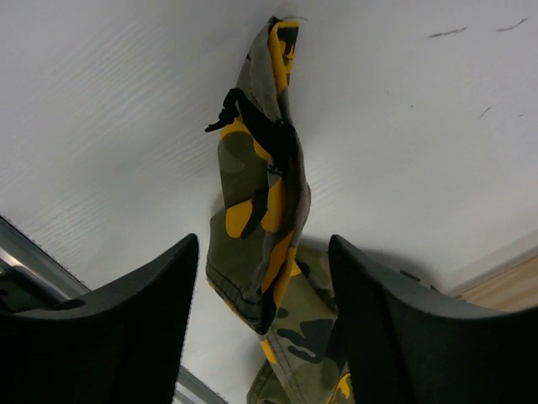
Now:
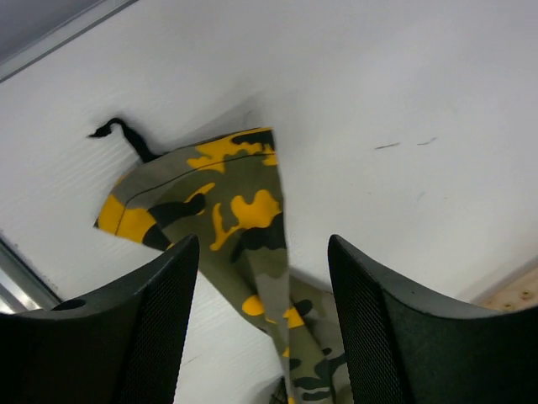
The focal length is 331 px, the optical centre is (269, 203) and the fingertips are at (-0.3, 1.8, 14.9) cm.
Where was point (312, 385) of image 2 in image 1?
[298, 341]
